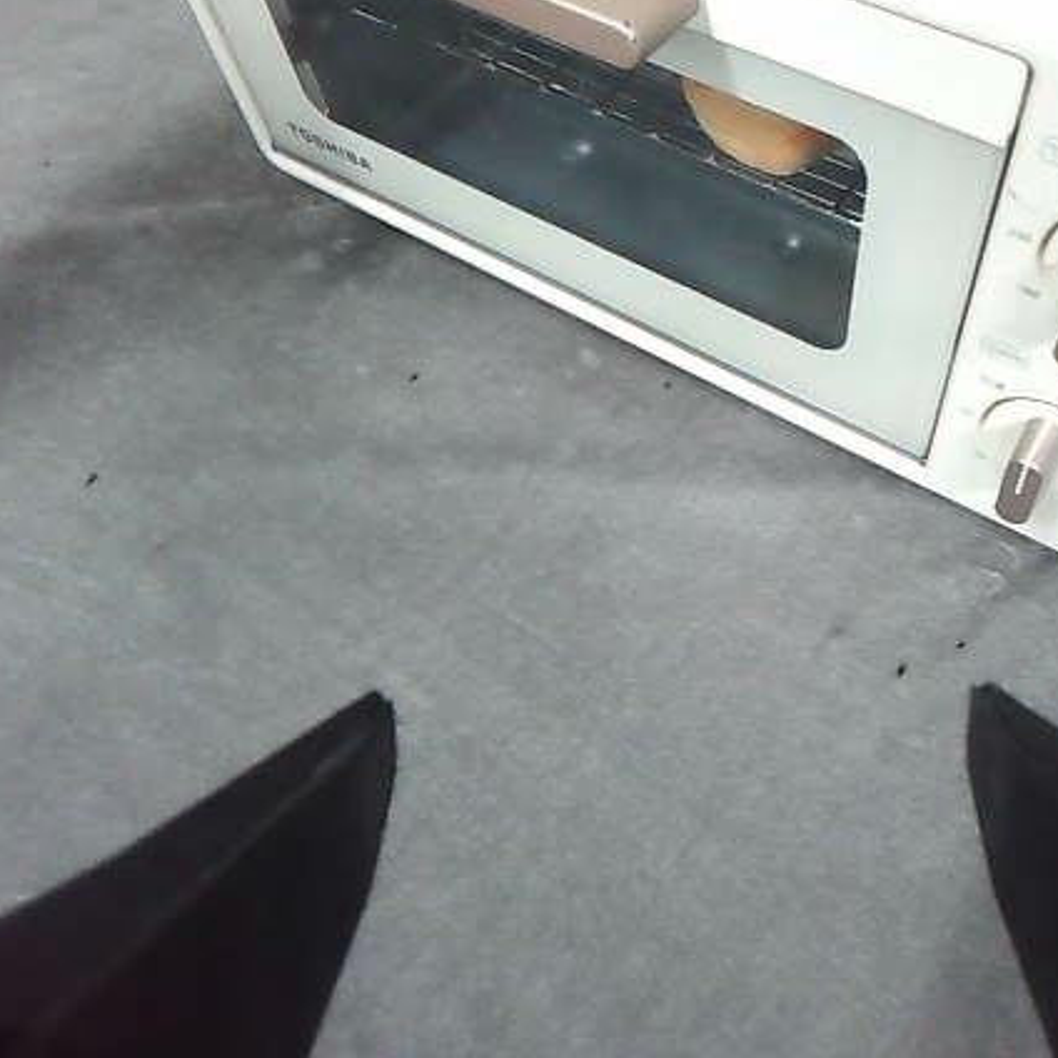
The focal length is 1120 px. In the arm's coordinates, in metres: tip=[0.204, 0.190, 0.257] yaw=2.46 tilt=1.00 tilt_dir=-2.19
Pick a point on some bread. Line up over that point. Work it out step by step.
Bread: pixel (762, 133)
Where the gripper would land: (756, 1057)
Offset right in the image ≈ 0.015 m
Offset up in the image ≈ 0.225 m
Image right, in the arm's axes = (cos(yaw), sin(yaw)) = (cos(2.46), sin(2.46)) = (-0.777, 0.630)
Image up, in the arm's axes = (-sin(yaw), cos(yaw)) = (-0.630, -0.777)
Move = offset right × image right + offset up × image up = 0.015 × (-0.777, 0.630) + 0.225 × (-0.630, -0.777) = (-0.153, -0.165) m
Target = tip + move = (0.204, 0.190) + (-0.153, -0.165) = (0.051, 0.025) m
Length of the move = √((-0.153)² + (-0.165)²) = 0.225 m
Lined up before the move (within 0.02 m)? 0.225 ≥ 0.02, so no
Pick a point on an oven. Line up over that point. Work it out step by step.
Oven: pixel (907, 160)
Where the gripper would land: (756, 1057)
Offset right in the image ≈ 0.049 m
Offset up in the image ≈ 0.170 m
Image right, in the arm's axes = (cos(yaw), sin(yaw)) = (cos(2.46), sin(2.46)) = (-0.777, 0.630)
Image up, in the arm's axes = (-sin(yaw), cos(yaw)) = (-0.630, -0.777)
Move = offset right × image right + offset up × image up = 0.049 × (-0.777, 0.630) + 0.170 × (-0.630, -0.777) = (-0.145, -0.101) m
Target = tip + move = (0.204, 0.190) + (-0.145, -0.101) = (0.059, 0.089) m
Length of the move = √((-0.145)² + (-0.101)²) = 0.177 m
Lined up before the move (within 0.02 m)? 0.177 ≥ 0.02, so no
